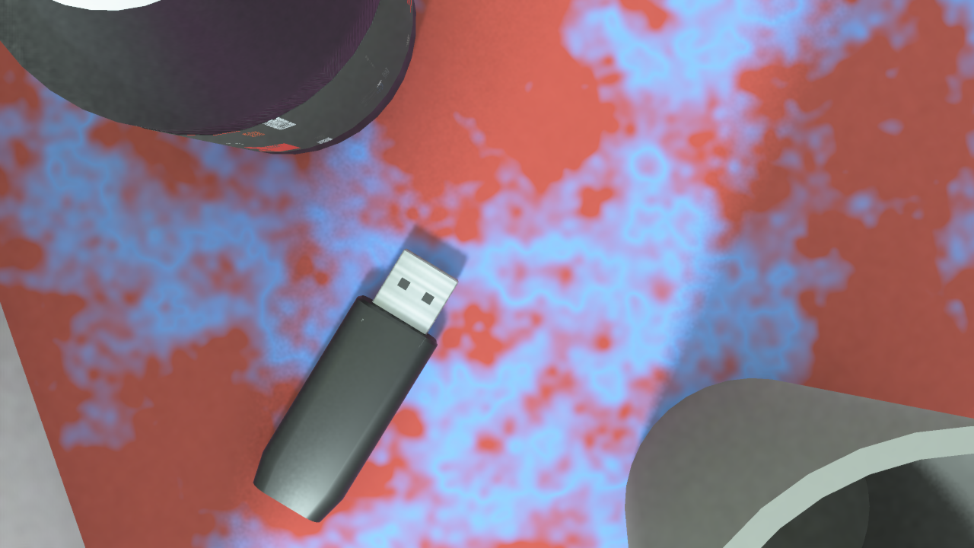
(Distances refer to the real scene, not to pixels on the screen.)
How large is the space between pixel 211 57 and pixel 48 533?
0.423 ft

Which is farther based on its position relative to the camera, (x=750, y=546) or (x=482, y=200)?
(x=482, y=200)

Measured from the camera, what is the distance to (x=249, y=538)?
252mm

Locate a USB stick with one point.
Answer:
(354,390)

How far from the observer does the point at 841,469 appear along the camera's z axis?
13.9cm

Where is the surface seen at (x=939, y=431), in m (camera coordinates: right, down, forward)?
(0.049, 0.017, 0.139)

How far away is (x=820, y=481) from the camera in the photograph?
0.139 meters

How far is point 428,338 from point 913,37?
0.109 metres

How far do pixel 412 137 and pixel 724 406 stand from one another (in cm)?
7.9

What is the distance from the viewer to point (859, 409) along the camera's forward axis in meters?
0.169

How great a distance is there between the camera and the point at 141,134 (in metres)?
0.247

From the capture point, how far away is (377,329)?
0.240 meters

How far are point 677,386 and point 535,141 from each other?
55mm

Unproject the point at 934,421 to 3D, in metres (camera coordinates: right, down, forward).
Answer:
(0.051, 0.017, 0.147)

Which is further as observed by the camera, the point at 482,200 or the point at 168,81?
the point at 482,200

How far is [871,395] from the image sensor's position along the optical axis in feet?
0.825

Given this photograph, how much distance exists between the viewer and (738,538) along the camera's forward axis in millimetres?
139
